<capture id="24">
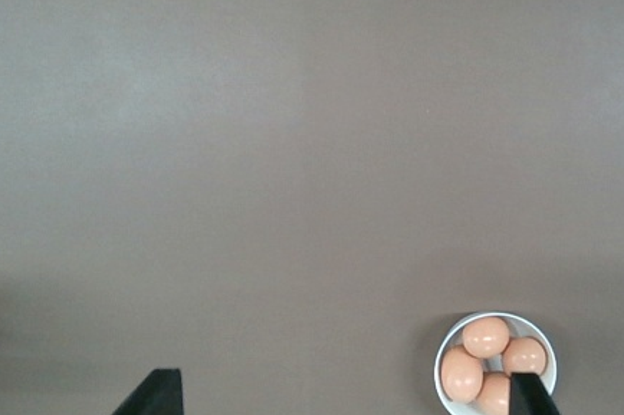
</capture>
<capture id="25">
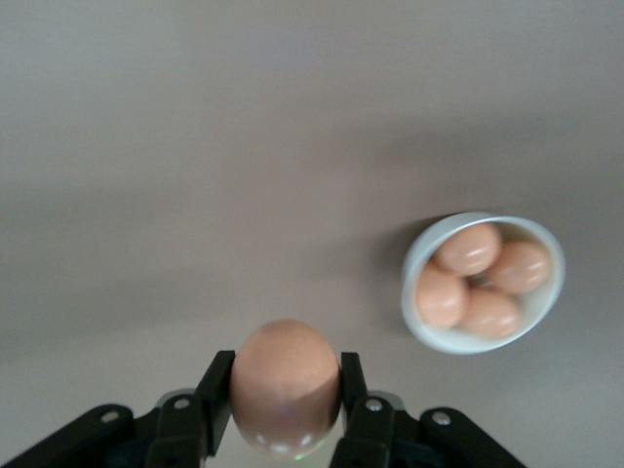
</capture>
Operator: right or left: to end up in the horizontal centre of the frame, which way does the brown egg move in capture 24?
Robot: left
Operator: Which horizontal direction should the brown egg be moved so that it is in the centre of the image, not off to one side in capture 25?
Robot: left
